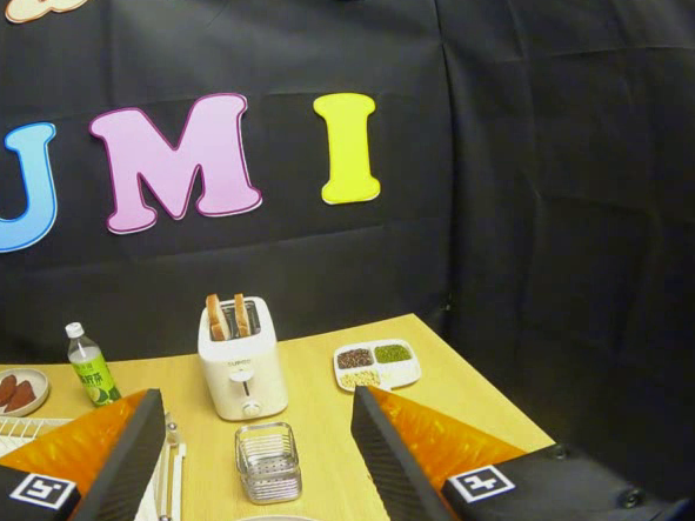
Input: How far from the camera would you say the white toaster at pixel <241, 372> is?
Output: Approximately 0.537 m.
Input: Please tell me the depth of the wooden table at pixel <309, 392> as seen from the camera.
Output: Approximately 0.675 m.
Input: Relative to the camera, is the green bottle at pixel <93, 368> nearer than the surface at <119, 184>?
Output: Yep.
